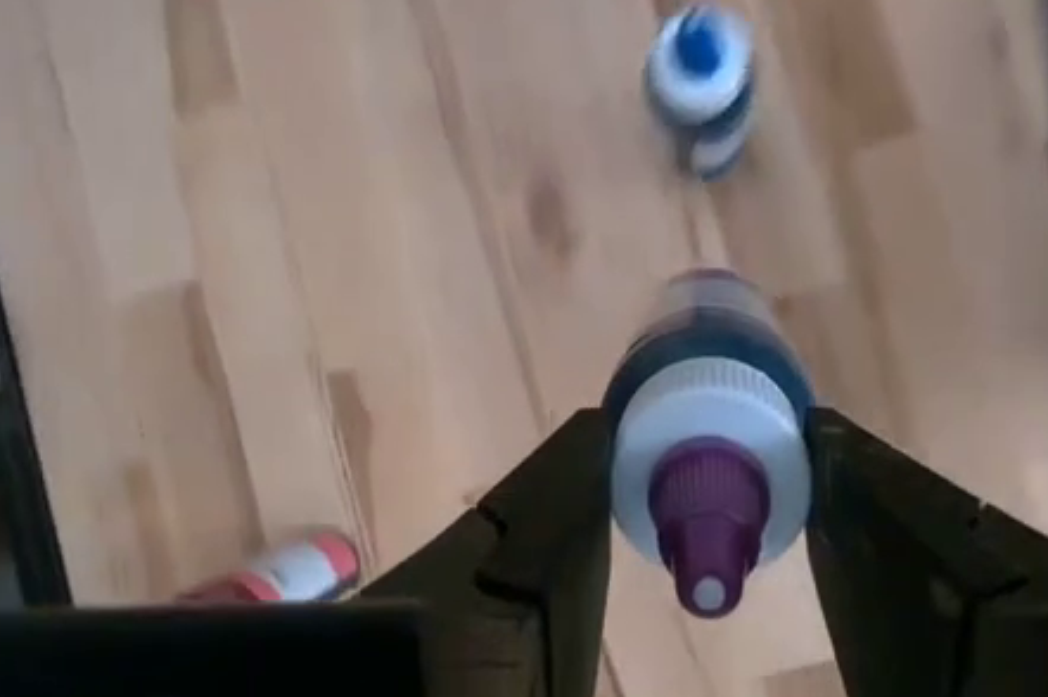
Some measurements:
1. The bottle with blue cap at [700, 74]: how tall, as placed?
10.3 cm.
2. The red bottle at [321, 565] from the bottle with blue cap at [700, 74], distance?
23.1 cm.
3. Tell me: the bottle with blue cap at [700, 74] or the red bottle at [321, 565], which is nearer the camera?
The bottle with blue cap.
